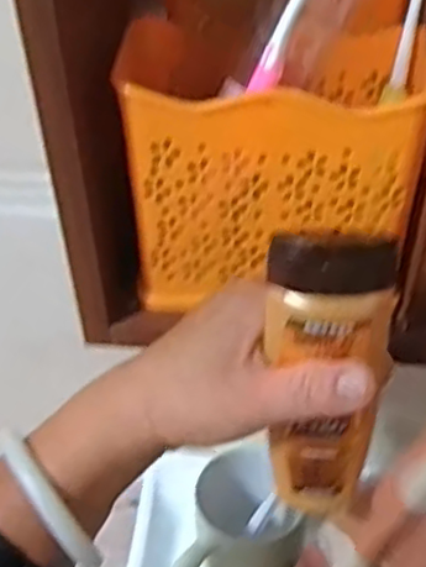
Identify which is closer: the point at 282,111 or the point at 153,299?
the point at 282,111

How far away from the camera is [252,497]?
0.574 meters

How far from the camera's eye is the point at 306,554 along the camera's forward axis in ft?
1.623

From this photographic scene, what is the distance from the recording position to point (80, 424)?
1.101 feet

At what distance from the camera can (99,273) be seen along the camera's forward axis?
38.1cm

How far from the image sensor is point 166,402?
32.5cm

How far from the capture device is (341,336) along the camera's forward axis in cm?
30.9

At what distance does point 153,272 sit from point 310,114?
0.366 feet

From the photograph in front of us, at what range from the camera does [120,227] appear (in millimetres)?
386

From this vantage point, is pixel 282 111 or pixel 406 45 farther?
pixel 406 45

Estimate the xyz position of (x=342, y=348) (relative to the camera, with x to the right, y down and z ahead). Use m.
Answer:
(0.051, 0.026, 0.312)

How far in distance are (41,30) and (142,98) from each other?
4.8cm

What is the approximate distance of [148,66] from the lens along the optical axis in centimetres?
37.7

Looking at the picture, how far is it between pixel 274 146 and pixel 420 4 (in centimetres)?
9.2

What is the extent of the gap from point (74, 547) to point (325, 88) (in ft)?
0.786

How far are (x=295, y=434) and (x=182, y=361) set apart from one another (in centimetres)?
5.7

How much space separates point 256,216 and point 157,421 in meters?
0.106

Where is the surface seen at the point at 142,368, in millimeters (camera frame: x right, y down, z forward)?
(-29, 36, 335)

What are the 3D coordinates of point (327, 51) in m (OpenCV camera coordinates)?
(0.053, -0.106, 0.386)

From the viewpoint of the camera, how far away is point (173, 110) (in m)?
0.339
